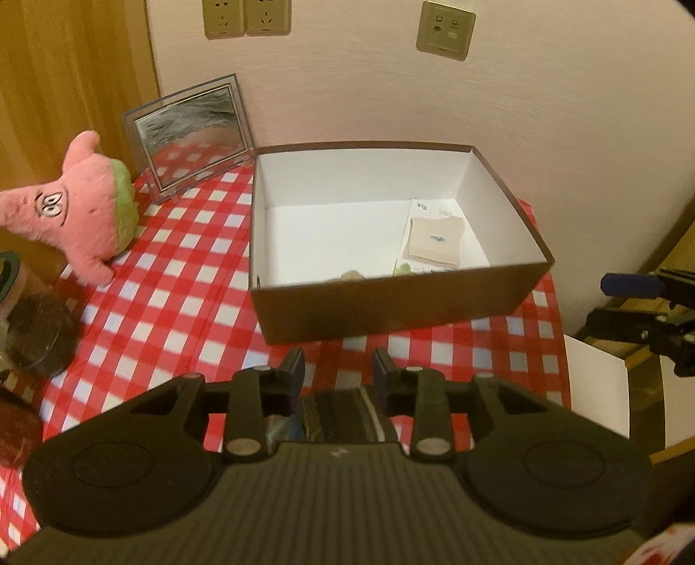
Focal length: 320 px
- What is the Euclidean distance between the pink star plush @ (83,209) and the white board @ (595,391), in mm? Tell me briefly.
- The pink star plush @ (83,209) and the white board @ (595,391) are 1186 mm apart.
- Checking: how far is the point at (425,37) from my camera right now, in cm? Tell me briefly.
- The point at (425,37) lies at roughly 39.7 cm from the camera.
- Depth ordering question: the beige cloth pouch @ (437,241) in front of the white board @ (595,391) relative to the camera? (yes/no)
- yes
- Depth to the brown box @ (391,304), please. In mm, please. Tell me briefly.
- The camera sees the brown box @ (391,304) at a depth of 329 mm.
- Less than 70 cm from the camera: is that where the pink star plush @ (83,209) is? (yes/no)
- yes
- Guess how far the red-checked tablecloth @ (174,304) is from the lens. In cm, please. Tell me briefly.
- The z-distance from the camera to the red-checked tablecloth @ (174,304) is 39.1 cm.
